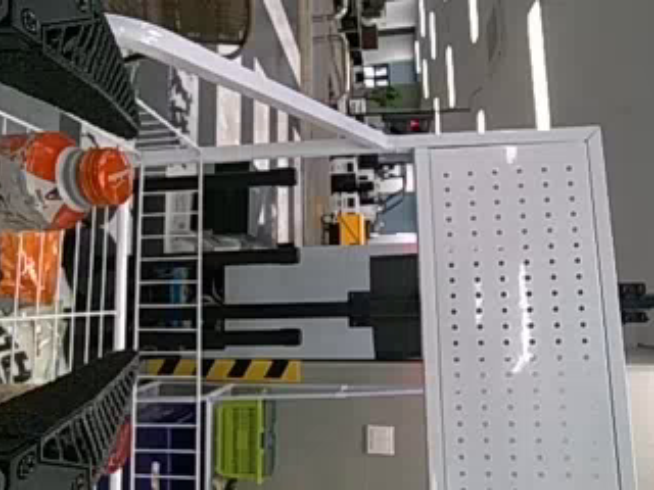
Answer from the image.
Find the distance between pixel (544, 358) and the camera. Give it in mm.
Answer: about 444 mm
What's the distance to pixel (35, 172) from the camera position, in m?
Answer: about 0.262 m
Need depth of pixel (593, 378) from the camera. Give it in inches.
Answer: about 17.3 in
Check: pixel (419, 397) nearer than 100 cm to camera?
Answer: no
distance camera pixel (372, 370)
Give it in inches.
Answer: about 80.5 in
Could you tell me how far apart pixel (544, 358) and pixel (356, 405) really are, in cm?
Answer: about 170.3 cm
